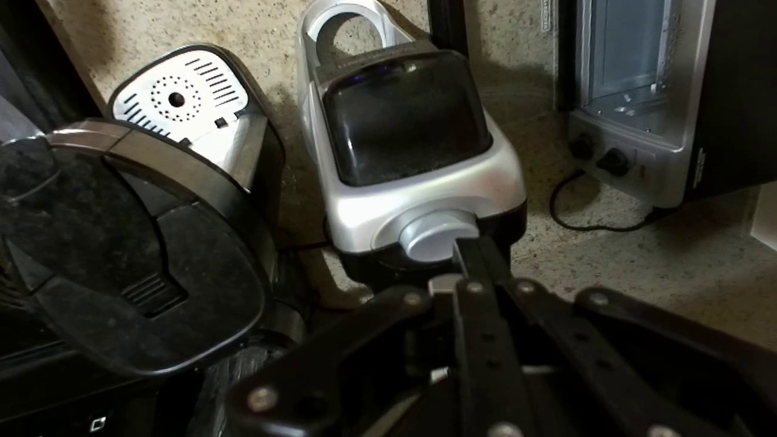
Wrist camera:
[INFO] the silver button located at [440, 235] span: 4 centimeters
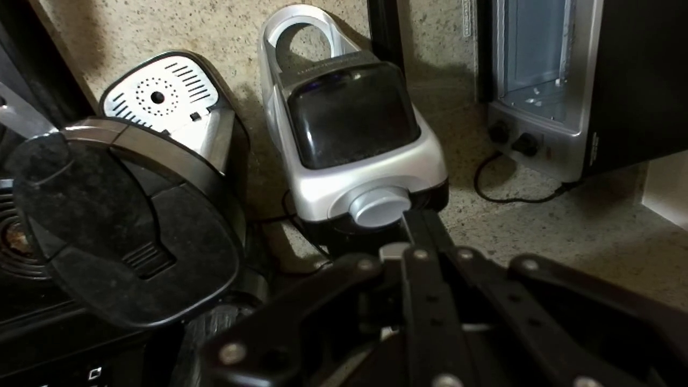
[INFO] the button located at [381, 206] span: 4 centimeters
